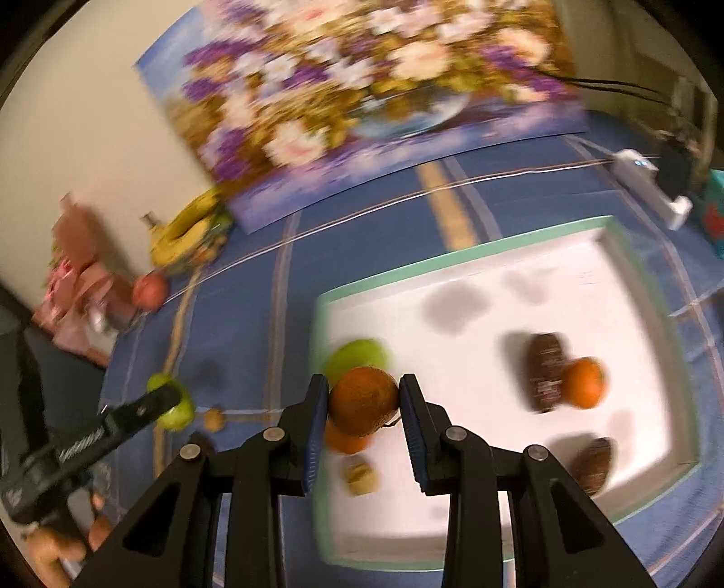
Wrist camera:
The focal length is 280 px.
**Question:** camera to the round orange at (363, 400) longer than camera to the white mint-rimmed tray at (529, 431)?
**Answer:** no

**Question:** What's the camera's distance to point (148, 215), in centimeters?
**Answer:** 42 centimeters

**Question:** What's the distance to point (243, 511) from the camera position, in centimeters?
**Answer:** 4 centimeters

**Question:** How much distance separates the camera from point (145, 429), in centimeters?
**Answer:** 31 centimeters

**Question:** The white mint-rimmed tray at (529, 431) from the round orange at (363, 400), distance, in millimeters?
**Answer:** 131 millimeters

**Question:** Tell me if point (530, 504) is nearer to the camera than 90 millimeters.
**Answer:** yes

